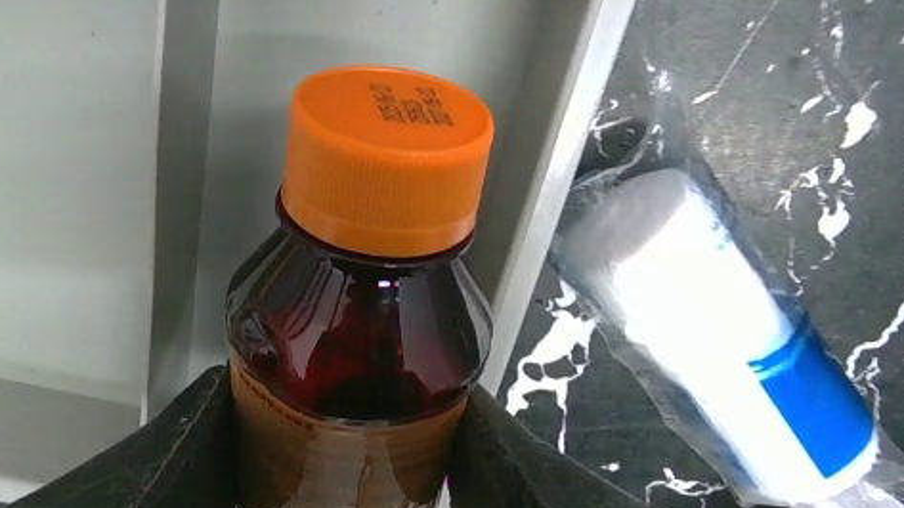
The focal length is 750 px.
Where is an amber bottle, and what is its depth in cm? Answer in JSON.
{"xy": [356, 308], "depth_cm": 10.5}
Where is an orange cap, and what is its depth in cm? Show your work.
Position in the image: (390, 144)
Endpoints: (287, 150), (484, 174)
Span in pixels = √((484 - 287)² + (174 - 150)²) = 198 px
Actual span ≈ 2.7 cm
Distance from the camera = focal length · actual span / span in pixels = 750 · 2.7 / 198 = 10.2 cm
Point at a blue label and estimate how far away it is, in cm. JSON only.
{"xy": [807, 384], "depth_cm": 15.1}
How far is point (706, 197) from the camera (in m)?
0.14
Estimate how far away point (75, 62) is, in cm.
15.9
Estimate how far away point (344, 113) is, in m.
0.10
